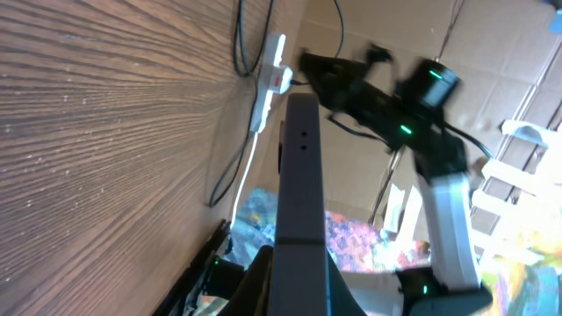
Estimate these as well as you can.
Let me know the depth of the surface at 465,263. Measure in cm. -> It's about 44.3 cm away.
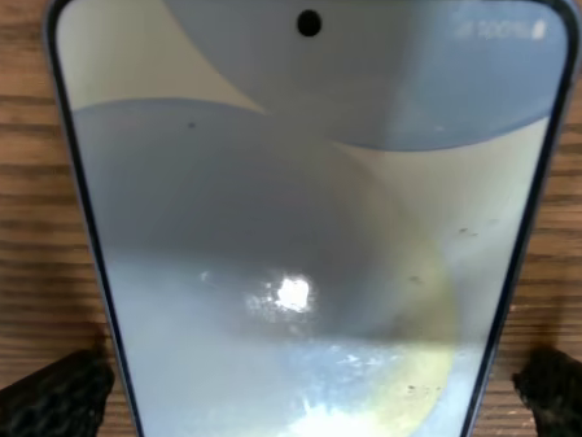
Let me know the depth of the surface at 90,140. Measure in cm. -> It's about 7.3 cm away.
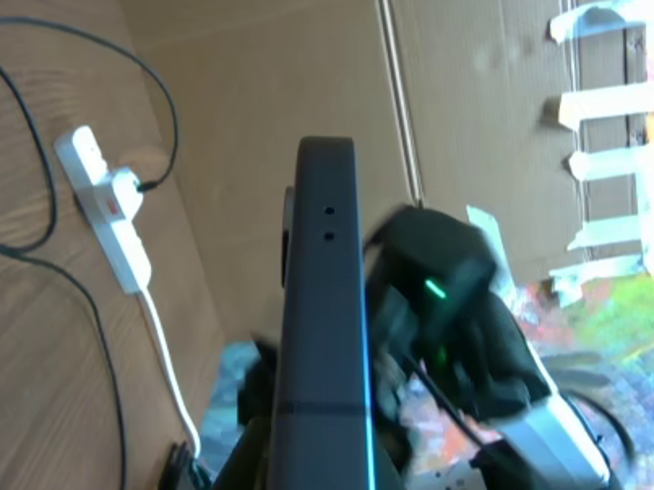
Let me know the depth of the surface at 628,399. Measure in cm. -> It's about 122.0 cm away.
